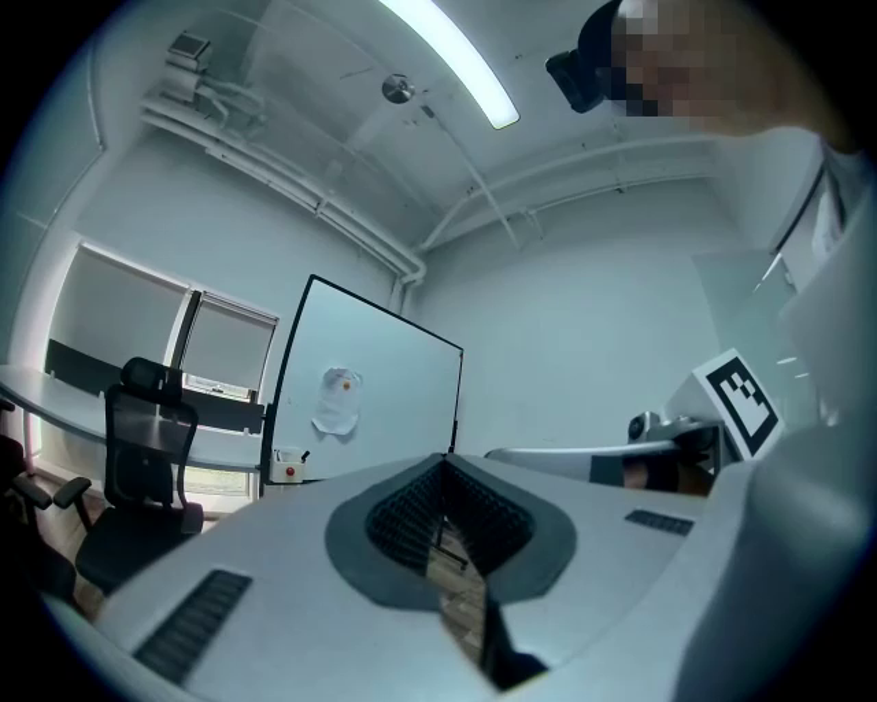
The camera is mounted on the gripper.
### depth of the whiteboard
Roughly 124.6cm.

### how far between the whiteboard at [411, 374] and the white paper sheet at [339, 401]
Just about 47.4cm.

